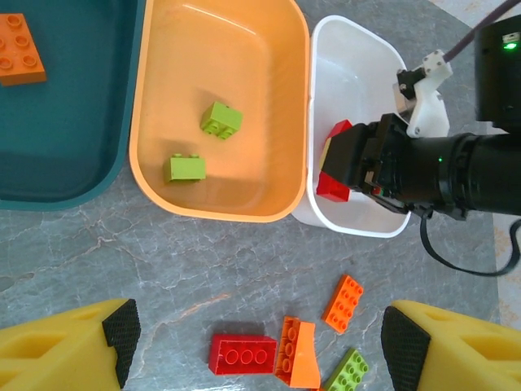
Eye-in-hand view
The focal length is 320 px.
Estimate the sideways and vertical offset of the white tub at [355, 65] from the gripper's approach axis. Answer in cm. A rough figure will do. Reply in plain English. The sideways and vertical offset from the gripper's axis to the white tub at [355, 65] is 13 cm to the right and 4 cm up.
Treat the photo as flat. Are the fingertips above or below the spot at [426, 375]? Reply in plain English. In the photo, the fingertips are above the spot at [426, 375].
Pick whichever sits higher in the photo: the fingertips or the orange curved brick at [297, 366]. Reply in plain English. In the photo, the fingertips appear higher than the orange curved brick at [297, 366].
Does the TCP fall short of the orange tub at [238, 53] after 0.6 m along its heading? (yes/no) No
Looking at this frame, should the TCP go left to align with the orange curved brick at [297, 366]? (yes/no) No
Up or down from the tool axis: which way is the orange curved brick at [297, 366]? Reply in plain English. To aim directly at the orange curved brick at [297, 366], the end effector must shift, in its own frame, down.
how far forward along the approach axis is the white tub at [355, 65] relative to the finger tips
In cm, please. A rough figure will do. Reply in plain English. Ignoring sideways offset, the white tub at [355, 65] is ahead of the fingertips along the gripper's axis by 40 cm.
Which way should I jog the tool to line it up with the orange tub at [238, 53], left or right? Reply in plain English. Relative to the end effector, the orange tub at [238, 53] falls on the left.
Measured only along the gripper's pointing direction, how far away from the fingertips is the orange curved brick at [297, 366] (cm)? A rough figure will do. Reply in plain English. In the gripper's forward direction, the gap from the tips to the orange curved brick at [297, 366] measures 15 cm.
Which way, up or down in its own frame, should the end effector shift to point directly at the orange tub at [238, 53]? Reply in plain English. For pointing at the orange tub at [238, 53], the required vertical shift in the end effector's frame is up.
